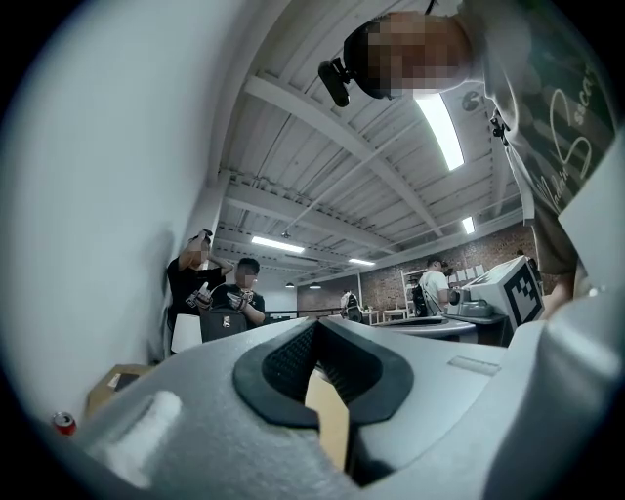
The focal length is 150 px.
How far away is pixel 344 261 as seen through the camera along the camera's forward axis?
201.57 inches

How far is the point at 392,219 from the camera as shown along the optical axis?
3.380m

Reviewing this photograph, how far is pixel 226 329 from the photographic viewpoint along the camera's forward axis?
0.739 m

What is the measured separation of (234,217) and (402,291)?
18.403 ft

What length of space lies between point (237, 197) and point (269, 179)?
1.883ft

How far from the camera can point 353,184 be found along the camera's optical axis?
2.356 meters

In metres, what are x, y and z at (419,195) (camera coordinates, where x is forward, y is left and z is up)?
(2.487, -2.126, 1.065)

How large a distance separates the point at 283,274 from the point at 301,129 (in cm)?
459.3

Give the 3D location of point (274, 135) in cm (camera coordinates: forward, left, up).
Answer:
(149.9, 46.4, 138.0)

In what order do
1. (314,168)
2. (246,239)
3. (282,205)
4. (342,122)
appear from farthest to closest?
(246,239) → (282,205) → (314,168) → (342,122)

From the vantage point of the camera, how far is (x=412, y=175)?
6.683 feet

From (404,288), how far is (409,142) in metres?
4.285

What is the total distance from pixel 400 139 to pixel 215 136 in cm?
213.8

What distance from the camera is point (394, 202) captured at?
2774 mm

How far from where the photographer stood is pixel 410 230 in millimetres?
3917

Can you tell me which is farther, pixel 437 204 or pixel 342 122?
pixel 437 204

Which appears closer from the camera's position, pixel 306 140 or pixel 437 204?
pixel 306 140

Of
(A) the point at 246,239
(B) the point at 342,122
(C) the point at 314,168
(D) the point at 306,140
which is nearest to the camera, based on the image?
(B) the point at 342,122

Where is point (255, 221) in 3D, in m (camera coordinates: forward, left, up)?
(3.396, 1.397, 0.670)

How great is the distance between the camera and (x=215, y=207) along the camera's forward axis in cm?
161.8

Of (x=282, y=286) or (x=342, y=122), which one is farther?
(x=282, y=286)

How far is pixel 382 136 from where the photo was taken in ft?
4.864

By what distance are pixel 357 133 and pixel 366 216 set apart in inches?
81.39
